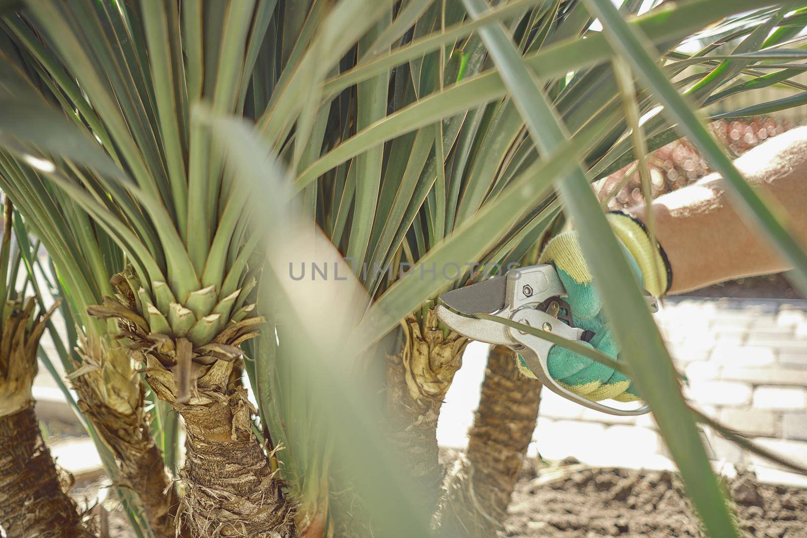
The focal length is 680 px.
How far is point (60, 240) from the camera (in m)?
0.519
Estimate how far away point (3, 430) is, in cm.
61.1
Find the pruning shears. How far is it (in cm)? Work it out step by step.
Pixel: (524, 309)
Endpoints: (459, 288), (648, 407)
Span in pixels = sqrt((648 - 459)^2 + (407 - 288)^2) = 223 px
Physical span ≈ 18.4 cm
Distance = focal length * physical span / span in pixels = 680 * 18.4 / 223 = 56.1 cm
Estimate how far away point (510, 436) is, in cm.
78.4
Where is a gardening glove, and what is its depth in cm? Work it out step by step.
Pixel: (591, 307)
Endpoints: (579, 393), (620, 212)
Span in pixels = sqrt((620 - 579)^2 + (393 - 212)^2) = 186 px
Physical span ≈ 16.5 cm
Distance = focal length * physical span / span in pixels = 680 * 16.5 / 186 = 60.3 cm
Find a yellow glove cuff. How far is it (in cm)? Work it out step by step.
Pixel: (641, 252)
Endpoints: (617, 213), (666, 292)
Span in pixels = sqrt((666 - 617)^2 + (292 - 213)^2) = 93 px
Physical span ≈ 8.7 cm
Distance = focal length * physical span / span in pixels = 680 * 8.7 / 93 = 63.6 cm
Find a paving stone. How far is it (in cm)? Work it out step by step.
Pixel: (742, 355)
Endpoints: (712, 353), (774, 356)
Span in pixels = sqrt((774 - 712)^2 + (356 - 353)^2) = 62 px
Physical span ≈ 14.9 cm
Distance = focal length * physical span / span in pixels = 680 * 14.9 / 62 = 163.4 cm
